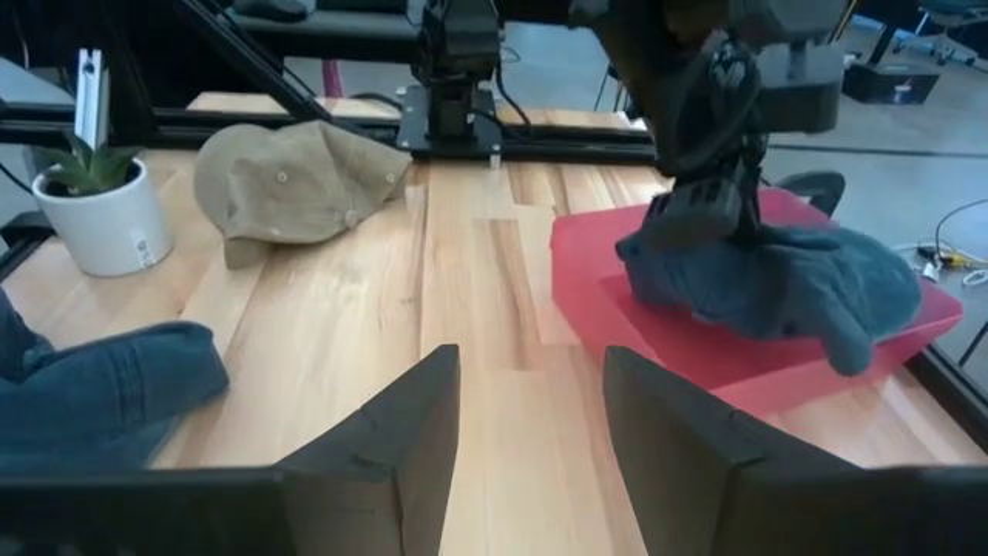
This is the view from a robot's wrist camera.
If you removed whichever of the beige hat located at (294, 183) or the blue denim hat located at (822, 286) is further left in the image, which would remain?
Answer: The blue denim hat
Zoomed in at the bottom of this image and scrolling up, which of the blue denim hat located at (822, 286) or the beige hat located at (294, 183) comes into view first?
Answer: The blue denim hat
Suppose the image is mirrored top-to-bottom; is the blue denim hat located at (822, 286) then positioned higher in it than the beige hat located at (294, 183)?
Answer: Yes
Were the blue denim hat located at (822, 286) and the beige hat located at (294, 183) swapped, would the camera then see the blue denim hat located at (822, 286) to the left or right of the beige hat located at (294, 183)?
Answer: Left
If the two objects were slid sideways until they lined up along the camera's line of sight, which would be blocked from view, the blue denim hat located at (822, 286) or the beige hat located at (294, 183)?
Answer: The beige hat
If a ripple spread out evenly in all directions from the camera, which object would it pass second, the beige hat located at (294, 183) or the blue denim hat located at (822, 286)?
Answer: The beige hat
